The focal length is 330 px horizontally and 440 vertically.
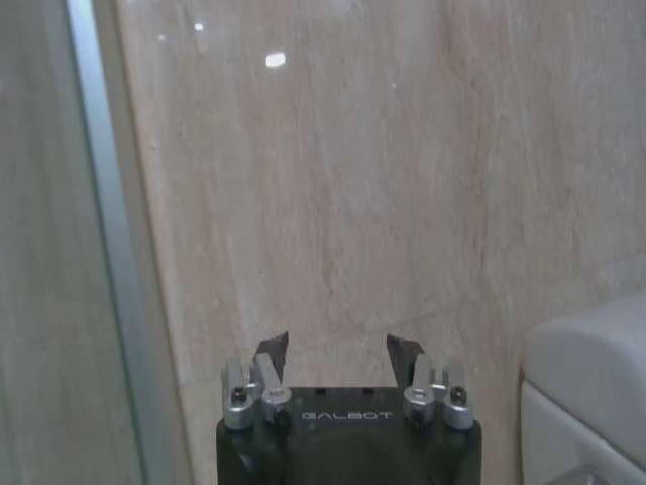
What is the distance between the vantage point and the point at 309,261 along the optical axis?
0.50 meters

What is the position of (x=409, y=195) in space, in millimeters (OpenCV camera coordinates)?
(131, -62, 513)

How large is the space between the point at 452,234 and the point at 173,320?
0.43m

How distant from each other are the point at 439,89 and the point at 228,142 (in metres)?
0.33

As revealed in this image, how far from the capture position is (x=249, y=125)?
0.49 meters

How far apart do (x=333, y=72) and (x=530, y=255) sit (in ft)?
1.26

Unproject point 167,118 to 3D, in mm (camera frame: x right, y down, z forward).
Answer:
(-228, -141, 476)

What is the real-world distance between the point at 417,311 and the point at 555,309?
237 millimetres

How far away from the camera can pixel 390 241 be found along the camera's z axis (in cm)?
51.2

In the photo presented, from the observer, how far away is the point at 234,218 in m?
0.48

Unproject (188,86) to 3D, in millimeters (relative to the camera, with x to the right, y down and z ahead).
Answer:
(-198, -177, 477)

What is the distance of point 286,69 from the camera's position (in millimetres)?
490

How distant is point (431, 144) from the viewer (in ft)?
1.69

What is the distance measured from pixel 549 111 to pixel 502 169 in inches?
4.23

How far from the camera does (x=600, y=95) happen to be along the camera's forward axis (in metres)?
0.54

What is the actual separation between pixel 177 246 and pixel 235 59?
222mm

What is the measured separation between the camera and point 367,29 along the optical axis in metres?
0.50

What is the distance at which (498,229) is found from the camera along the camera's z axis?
20.86 inches
